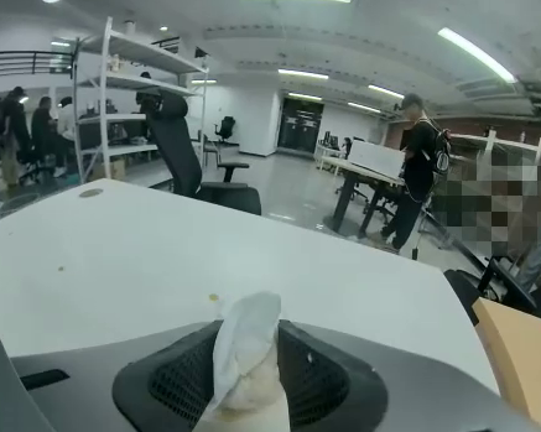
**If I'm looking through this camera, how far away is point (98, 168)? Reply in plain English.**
From the viewpoint of this photo, point (98, 168) is 1528 millimeters away.

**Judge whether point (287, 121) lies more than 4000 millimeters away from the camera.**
Yes.

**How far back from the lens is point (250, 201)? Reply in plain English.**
Point (250, 201) is at a depth of 1218 millimeters.

